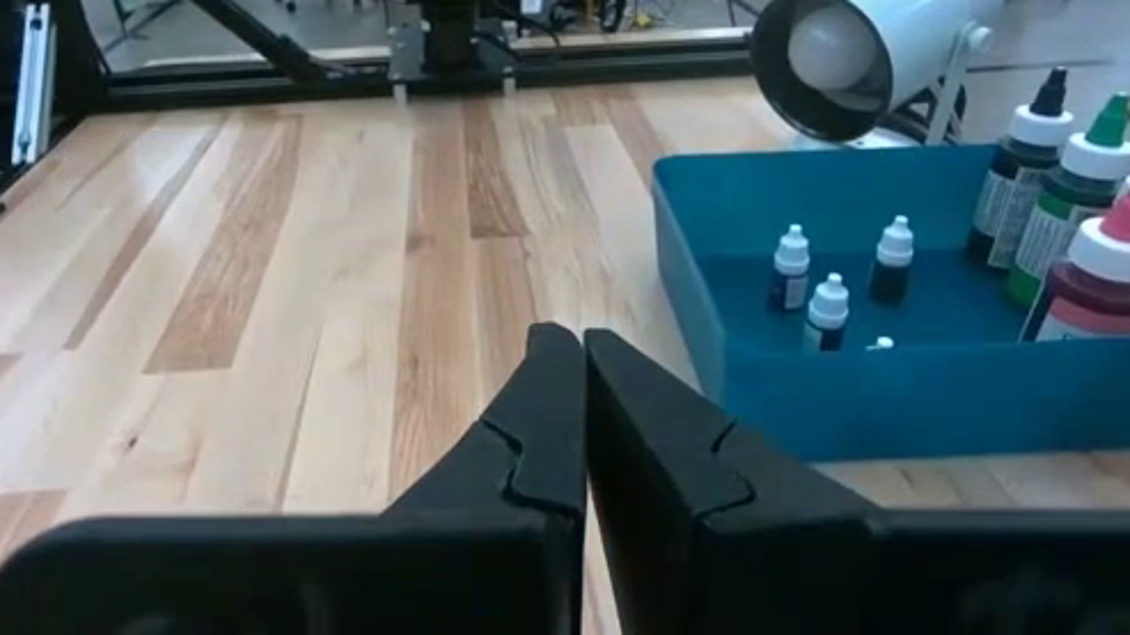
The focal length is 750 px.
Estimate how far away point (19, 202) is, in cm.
56.2
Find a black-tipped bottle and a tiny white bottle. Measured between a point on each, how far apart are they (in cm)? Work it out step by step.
Black-tipped bottle: at (1028, 152), depth ~ 40.5 cm
Tiny white bottle: at (789, 264), depth ~ 40.0 cm
Gap in the image plane ~ 14.7 cm
Depth gap = 40.5 - 40.0 = 0.5 cm
Distance = sqrt(gap in the image plane**2 + depth gap**2) = sqrt(14.7**2 + 0.5**2) = 14.7 cm
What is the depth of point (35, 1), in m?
0.666
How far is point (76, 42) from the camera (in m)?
0.696
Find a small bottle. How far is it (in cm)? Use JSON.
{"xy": [1094, 299], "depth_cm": 29.2}
